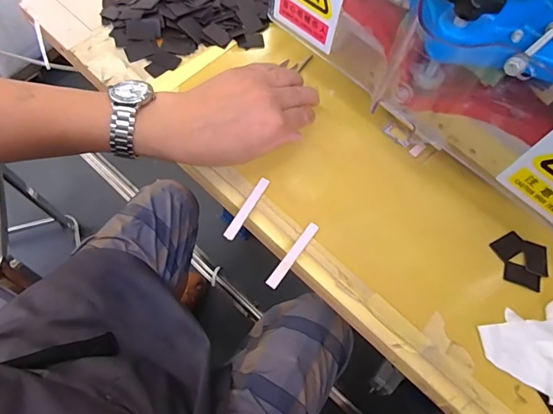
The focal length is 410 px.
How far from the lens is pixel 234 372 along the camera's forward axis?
59.4 cm

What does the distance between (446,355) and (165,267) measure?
1.458 feet

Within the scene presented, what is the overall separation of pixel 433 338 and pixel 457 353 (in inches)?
0.93

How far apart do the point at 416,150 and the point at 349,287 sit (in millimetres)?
185

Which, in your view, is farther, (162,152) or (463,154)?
(463,154)

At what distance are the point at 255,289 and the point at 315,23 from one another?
91.7 centimetres

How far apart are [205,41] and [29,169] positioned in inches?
36.23

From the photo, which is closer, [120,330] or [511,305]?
[511,305]

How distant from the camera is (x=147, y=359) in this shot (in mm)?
574

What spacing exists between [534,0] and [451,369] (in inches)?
11.84

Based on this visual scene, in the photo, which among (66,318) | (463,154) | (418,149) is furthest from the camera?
(66,318)

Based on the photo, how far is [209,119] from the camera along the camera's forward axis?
0.37m

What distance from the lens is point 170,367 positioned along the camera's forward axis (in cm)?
58.6

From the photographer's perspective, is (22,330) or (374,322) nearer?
(374,322)

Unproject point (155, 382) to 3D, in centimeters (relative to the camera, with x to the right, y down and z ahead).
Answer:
(-16.7, 24.0, 54.4)

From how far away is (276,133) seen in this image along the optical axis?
1.274ft

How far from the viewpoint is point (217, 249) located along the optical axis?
1255mm

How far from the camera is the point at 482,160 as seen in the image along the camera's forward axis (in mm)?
422

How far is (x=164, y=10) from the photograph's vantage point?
20.19 inches

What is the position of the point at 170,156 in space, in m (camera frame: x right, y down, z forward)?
(-0.099, -0.047, 0.372)

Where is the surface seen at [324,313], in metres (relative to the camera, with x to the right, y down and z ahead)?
(0.076, 0.173, 0.669)

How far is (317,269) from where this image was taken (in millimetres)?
407

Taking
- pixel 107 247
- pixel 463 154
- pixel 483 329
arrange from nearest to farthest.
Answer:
1. pixel 483 329
2. pixel 463 154
3. pixel 107 247
